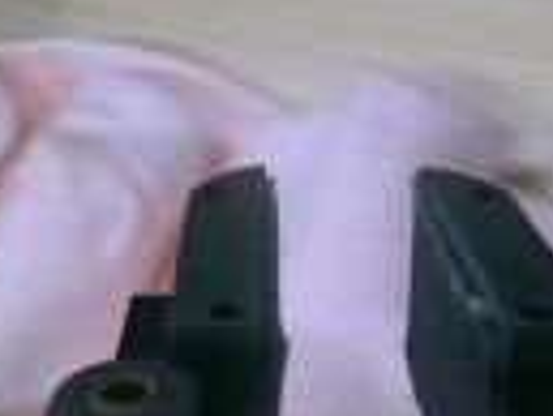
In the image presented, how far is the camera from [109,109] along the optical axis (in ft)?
0.660

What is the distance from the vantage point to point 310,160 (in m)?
0.176

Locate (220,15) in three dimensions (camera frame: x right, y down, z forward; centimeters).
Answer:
(-1.3, -4.6, 21.9)

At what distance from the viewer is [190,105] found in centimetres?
20.2

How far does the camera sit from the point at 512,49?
171 millimetres

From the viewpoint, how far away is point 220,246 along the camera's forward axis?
0.085 meters

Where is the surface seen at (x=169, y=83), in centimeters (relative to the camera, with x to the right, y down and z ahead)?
(-2.4, -2.8, 20.7)

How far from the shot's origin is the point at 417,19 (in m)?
0.186

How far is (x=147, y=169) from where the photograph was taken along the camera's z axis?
189 millimetres

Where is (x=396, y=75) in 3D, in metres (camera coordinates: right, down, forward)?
(0.022, -0.024, 0.171)

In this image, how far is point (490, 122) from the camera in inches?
6.56

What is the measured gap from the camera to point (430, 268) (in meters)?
0.090
